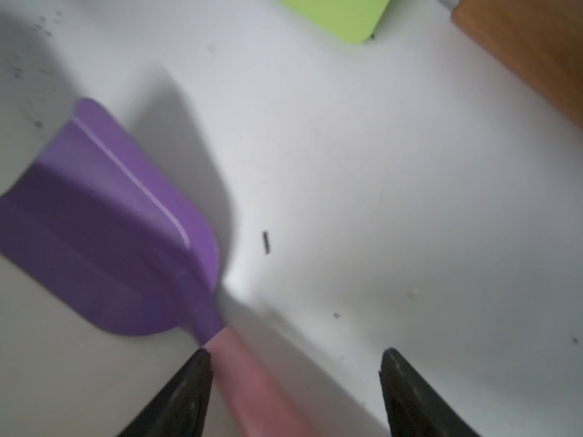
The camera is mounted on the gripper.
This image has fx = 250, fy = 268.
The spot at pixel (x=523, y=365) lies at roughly 3.7in from the camera.
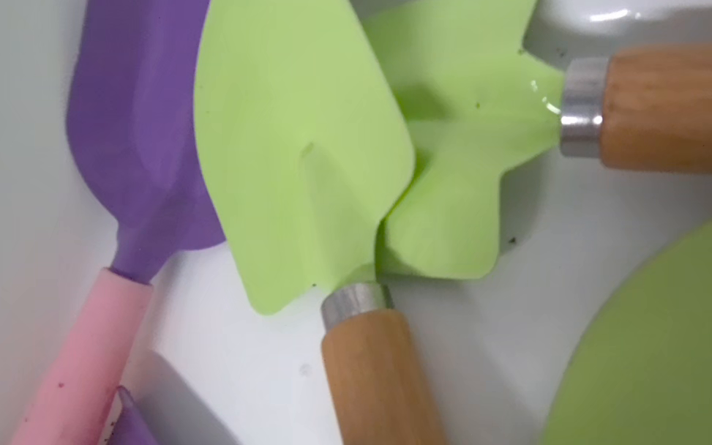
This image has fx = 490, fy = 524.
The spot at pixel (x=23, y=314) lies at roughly 6.8in from the camera.
